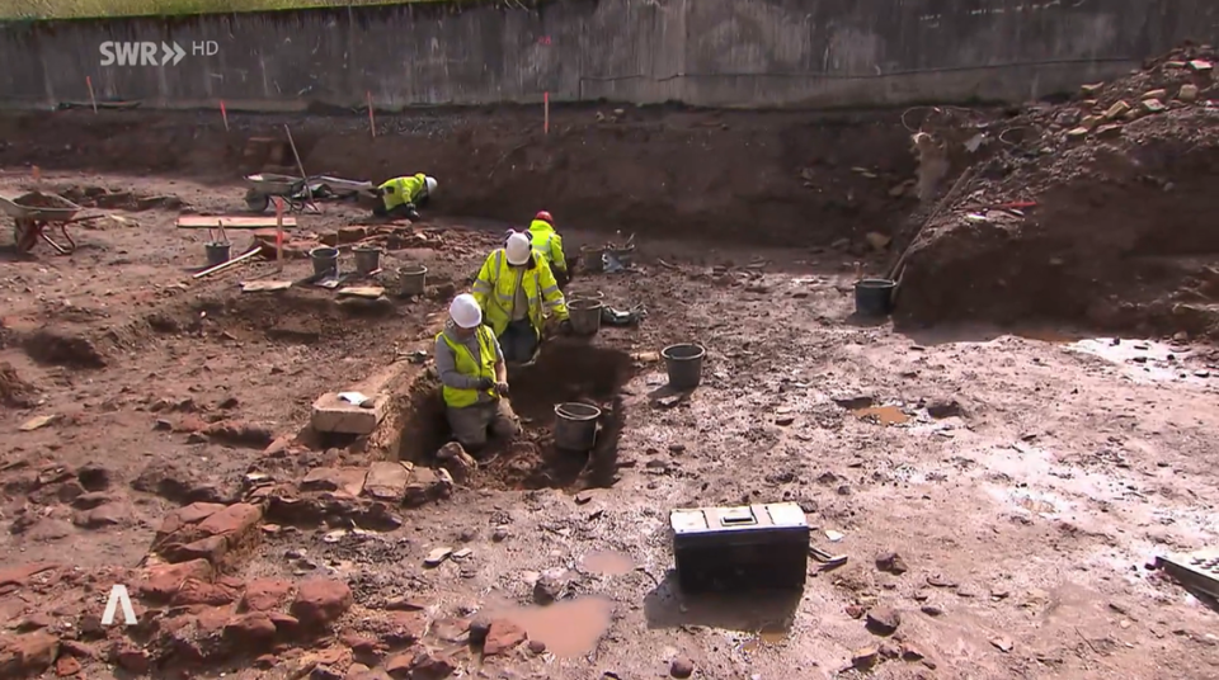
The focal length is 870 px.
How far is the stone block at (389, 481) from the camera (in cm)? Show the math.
Opposite edges: (366, 475), (406, 485)
True size ≈ 24.9 cm
Size in pixels = √((406 - 366)² + (485 - 475)²) = 41 px
Distance = focal length · true size / size in pixels = 870 · 24.9 / 41 = 528.4 cm
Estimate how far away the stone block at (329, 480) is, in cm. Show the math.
Opposite edges: (301, 481), (365, 481)
True size ≈ 37.3 cm
Size in pixels = 365 - 301 = 64 px
Distance = focal length · true size / size in pixels = 870 · 37.3 / 64 = 507.0 cm
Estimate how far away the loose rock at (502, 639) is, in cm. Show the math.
Opposite edges: (484, 637), (527, 637)
True size ≈ 17.9 cm
Size in pixels = 527 - 484 = 43 px
Distance = focal length · true size / size in pixels = 870 · 17.9 / 43 = 362.2 cm
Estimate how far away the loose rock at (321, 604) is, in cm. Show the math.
Opposite edges: (291, 601), (352, 601)
True size ≈ 26.5 cm
Size in pixels = 352 - 291 = 61 px
Distance = focal length · true size / size in pixels = 870 · 26.5 / 61 = 378.0 cm
